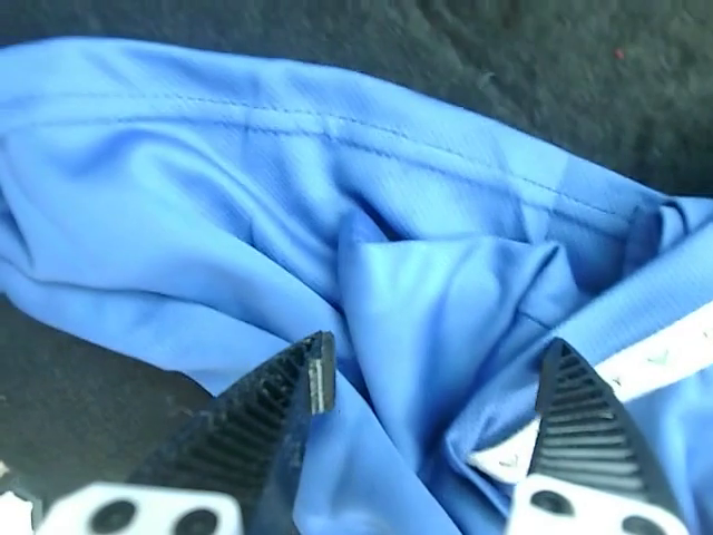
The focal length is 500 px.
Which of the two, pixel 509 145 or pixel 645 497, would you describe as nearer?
pixel 645 497

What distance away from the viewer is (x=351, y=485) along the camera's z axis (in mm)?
145

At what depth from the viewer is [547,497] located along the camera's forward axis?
7.7 cm

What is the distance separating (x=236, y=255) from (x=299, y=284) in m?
0.02

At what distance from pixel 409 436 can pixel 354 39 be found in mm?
116

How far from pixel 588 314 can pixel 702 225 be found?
3.5 centimetres

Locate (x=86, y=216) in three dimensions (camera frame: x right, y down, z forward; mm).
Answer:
(-76, -12, 147)

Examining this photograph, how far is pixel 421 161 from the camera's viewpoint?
14.2 centimetres

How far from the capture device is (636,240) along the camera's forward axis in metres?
0.14

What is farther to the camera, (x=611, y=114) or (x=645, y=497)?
(x=611, y=114)

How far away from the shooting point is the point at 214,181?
0.498 ft

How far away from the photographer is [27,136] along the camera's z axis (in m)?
0.15

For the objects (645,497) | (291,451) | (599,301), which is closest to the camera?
(645,497)

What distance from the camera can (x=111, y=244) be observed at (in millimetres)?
147

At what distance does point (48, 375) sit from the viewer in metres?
0.19

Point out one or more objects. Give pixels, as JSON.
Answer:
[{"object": "white trim band", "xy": [657, 357]}]

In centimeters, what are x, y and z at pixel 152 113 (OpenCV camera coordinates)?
(-5.9, -4.3, 15.1)

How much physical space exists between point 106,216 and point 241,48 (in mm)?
63
